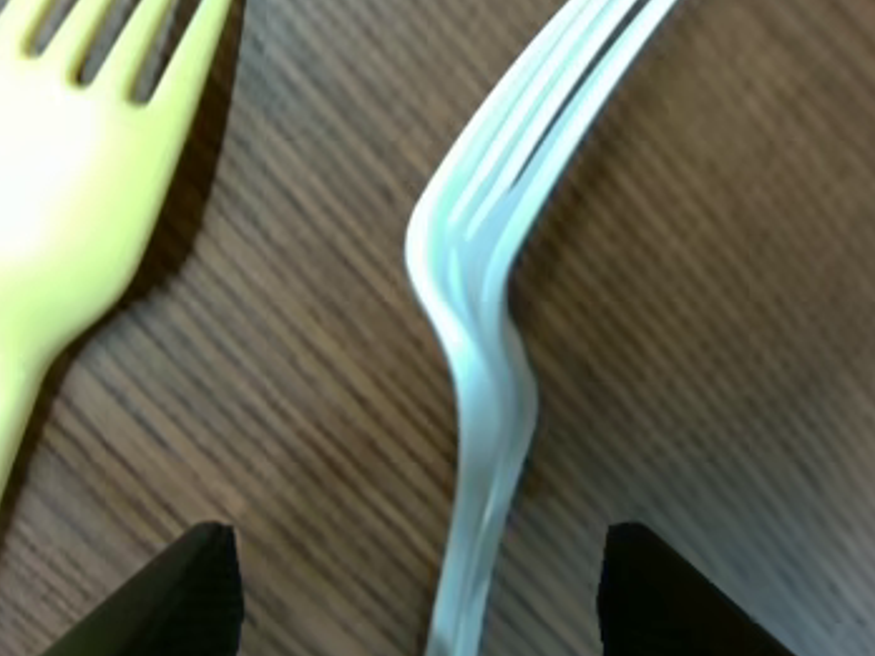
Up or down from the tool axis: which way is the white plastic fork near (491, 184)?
up
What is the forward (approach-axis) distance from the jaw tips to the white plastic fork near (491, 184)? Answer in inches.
1.0
